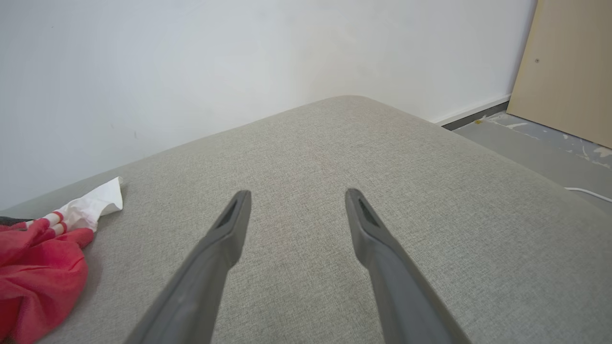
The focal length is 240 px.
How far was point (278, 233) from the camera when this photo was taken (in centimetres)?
20.7

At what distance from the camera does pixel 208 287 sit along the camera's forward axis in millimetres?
69

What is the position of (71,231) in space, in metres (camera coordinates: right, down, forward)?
(-0.229, 0.040, 0.218)

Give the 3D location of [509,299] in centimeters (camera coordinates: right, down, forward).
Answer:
(12.6, 6.8, 13.9)

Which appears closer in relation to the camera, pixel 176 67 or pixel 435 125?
pixel 435 125

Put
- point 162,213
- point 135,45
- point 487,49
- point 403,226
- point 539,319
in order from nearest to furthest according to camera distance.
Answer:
point 539,319, point 403,226, point 162,213, point 135,45, point 487,49

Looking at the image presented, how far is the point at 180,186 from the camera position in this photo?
288 millimetres

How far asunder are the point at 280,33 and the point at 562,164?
875 millimetres

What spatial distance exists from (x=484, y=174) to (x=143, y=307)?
321 mm

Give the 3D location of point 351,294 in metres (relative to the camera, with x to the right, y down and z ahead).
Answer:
(0.031, 0.073, 0.163)

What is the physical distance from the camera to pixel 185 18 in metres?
0.47

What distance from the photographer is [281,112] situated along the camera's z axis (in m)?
0.45

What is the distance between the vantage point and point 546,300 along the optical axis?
135 millimetres

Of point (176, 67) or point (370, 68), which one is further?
point (370, 68)

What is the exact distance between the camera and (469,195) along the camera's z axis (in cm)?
20.7

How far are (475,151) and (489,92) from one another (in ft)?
2.67

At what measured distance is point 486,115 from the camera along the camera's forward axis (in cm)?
89.7

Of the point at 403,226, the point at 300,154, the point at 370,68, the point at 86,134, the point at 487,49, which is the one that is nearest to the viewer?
the point at 403,226

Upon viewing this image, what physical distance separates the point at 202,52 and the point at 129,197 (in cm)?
38.8

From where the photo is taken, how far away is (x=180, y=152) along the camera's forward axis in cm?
38.2

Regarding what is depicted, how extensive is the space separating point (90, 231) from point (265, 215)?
18.7cm

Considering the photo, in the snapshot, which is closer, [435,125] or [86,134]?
[435,125]

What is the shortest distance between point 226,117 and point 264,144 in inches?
12.50
